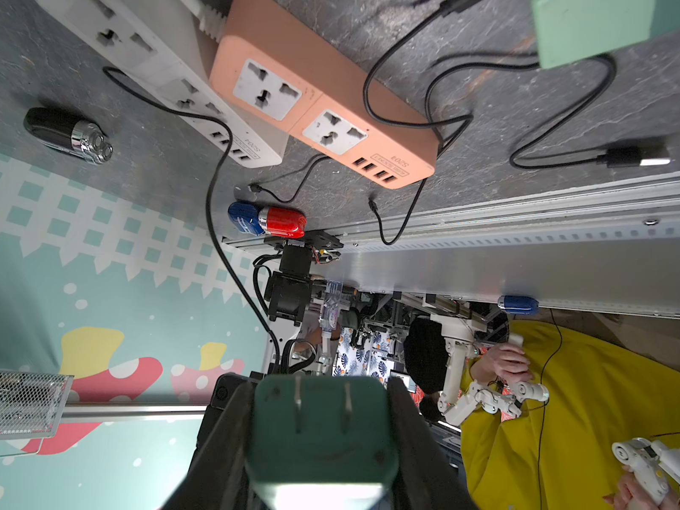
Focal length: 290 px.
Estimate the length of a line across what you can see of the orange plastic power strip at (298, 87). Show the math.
Physical size: about 15.7 cm
Opposite edges: (224, 31), (420, 179)
Size in the image = sqrt((420 - 224)^2 + (179 - 31)^2) = 246 px
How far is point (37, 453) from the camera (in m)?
0.562
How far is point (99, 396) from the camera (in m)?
0.627
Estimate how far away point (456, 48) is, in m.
0.153
